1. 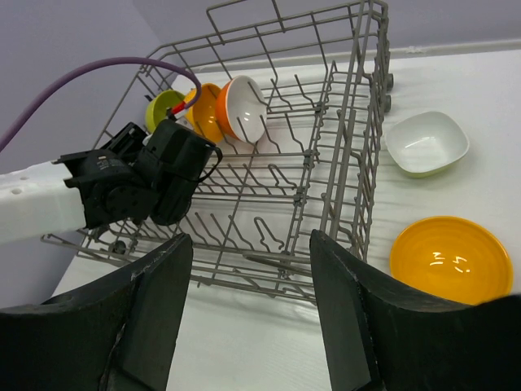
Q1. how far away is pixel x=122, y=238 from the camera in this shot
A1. 613 mm

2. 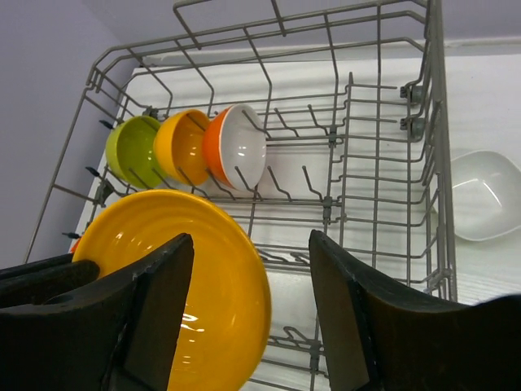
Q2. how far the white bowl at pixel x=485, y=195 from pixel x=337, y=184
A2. 181 mm

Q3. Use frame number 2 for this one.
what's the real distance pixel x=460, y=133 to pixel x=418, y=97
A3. 76 mm

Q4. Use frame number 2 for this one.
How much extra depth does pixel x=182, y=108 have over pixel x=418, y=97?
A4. 157 mm

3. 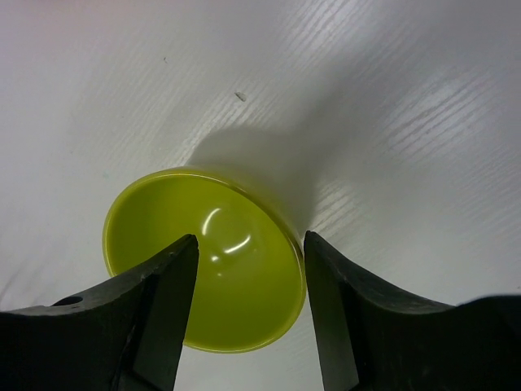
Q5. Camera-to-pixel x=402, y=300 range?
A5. 72 mm

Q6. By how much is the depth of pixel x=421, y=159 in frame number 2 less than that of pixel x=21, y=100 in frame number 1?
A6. 169 mm

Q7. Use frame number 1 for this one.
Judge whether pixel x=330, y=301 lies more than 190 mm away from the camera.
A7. nope

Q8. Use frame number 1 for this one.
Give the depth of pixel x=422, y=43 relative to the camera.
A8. 601 mm

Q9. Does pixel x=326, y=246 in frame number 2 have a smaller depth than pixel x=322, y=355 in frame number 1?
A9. yep

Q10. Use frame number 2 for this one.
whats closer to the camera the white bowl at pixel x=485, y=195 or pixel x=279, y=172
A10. the white bowl at pixel x=485, y=195

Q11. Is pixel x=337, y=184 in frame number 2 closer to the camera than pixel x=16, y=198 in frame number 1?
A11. nope

